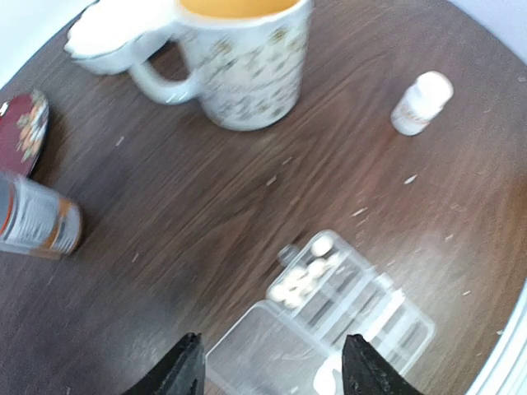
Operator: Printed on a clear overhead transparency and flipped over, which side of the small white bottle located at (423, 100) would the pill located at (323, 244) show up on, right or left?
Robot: Right
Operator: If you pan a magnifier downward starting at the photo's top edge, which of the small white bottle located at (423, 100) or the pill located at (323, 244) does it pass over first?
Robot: The small white bottle
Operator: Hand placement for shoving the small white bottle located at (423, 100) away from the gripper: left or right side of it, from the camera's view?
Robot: Left
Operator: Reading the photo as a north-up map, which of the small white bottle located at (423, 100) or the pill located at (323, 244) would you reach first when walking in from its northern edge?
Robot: The small white bottle
